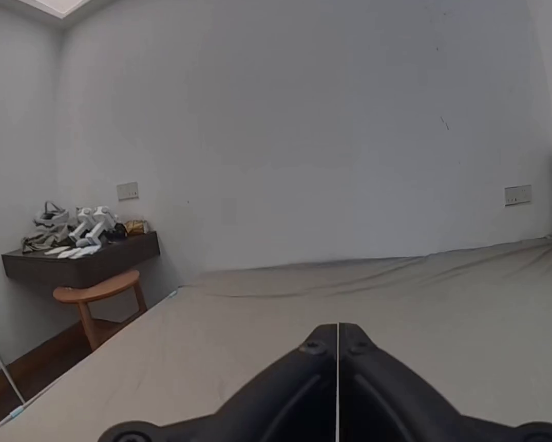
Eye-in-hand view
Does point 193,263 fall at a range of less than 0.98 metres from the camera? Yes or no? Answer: No
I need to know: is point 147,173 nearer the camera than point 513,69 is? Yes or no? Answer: No
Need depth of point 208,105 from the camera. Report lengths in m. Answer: Roughly 1.47 metres
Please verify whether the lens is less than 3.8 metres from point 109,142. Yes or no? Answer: Yes
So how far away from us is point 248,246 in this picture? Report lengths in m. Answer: Roughly 1.54 metres
